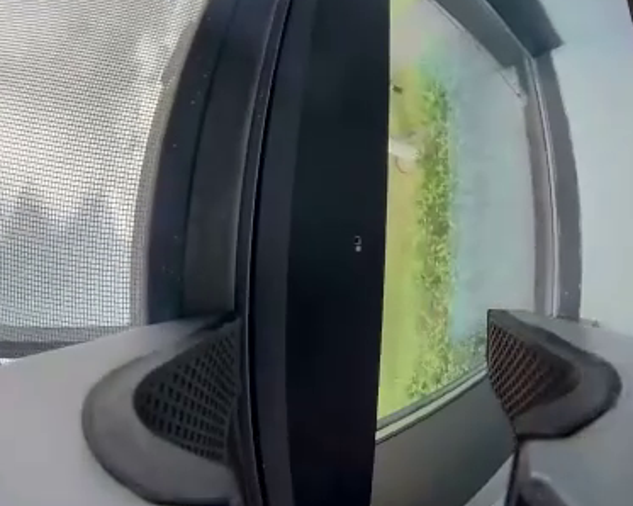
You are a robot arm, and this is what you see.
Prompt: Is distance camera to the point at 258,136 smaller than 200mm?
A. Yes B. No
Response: A. Yes

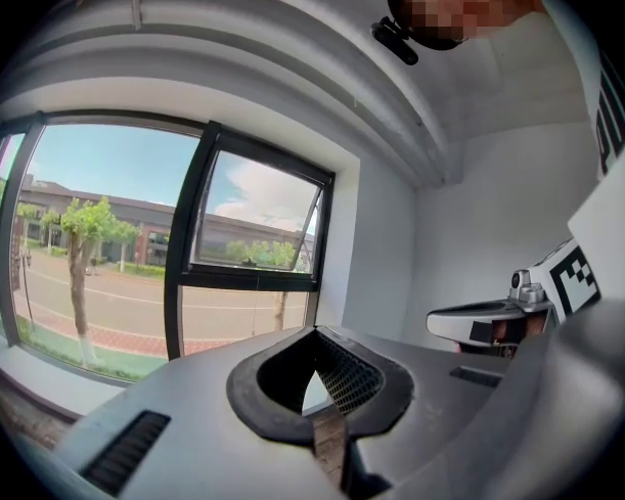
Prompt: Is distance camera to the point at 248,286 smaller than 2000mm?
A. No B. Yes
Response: B. Yes

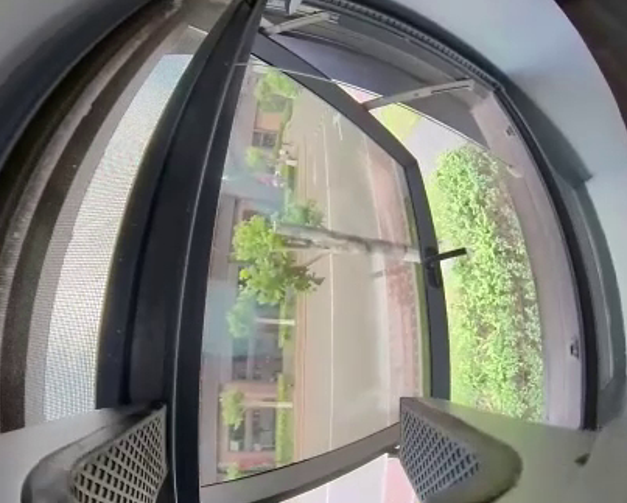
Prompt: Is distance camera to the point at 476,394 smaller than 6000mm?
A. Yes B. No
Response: A. Yes

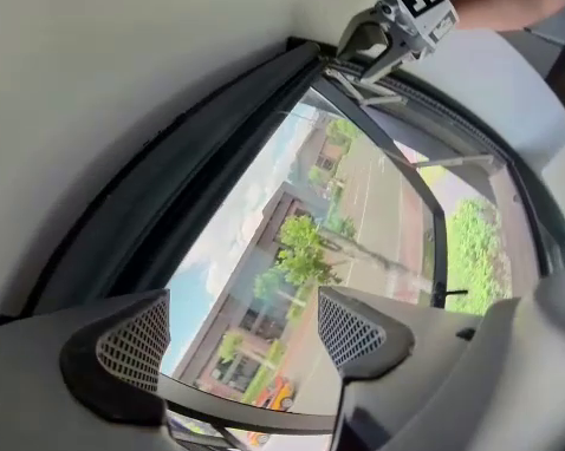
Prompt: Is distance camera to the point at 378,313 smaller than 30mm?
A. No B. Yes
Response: A. No

